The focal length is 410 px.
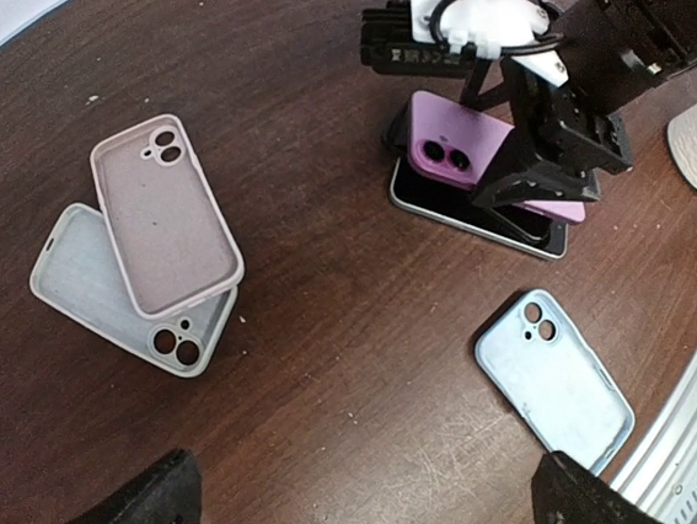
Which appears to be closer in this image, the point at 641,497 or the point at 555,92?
the point at 555,92

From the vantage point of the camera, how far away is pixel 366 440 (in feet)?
0.83

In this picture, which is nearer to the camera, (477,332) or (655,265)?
(477,332)

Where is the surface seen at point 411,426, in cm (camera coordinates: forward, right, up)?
(25.8, 4.1, -10.9)

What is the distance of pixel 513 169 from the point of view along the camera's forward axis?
0.19 metres

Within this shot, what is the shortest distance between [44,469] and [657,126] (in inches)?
26.15

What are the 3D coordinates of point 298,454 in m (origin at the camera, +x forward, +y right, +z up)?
(0.246, -0.033, -0.124)

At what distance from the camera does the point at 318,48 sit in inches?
12.99

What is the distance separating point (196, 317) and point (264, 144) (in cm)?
13.6

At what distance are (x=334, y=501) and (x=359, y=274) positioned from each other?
0.15 metres

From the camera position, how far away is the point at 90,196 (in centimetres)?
27.3

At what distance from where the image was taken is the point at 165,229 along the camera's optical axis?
0.847 ft

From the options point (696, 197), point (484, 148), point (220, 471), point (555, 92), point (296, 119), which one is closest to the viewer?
point (555, 92)

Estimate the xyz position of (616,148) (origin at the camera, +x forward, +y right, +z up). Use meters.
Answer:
(0.174, 0.135, 0.058)

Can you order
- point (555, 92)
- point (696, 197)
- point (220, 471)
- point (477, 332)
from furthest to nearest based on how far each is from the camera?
point (696, 197) → point (477, 332) → point (220, 471) → point (555, 92)

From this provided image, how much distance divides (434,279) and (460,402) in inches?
3.47

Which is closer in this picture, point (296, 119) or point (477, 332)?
point (477, 332)

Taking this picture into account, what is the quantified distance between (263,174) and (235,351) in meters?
0.13

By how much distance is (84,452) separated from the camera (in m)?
0.23

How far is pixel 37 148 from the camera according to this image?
27.8 centimetres

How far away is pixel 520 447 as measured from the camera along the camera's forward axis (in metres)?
0.26

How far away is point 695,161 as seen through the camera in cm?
32.6

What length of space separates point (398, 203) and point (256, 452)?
7.68 inches
